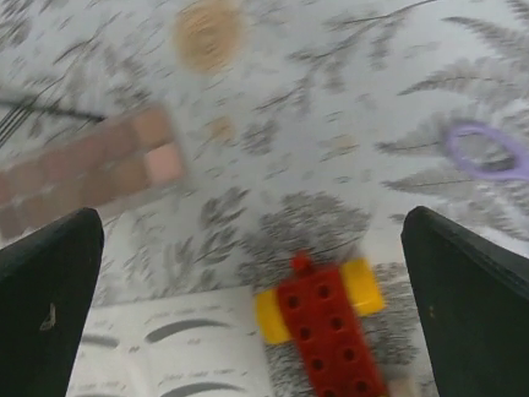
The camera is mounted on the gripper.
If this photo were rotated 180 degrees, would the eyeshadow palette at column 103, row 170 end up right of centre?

yes

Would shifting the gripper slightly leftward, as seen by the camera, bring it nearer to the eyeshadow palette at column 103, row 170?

yes

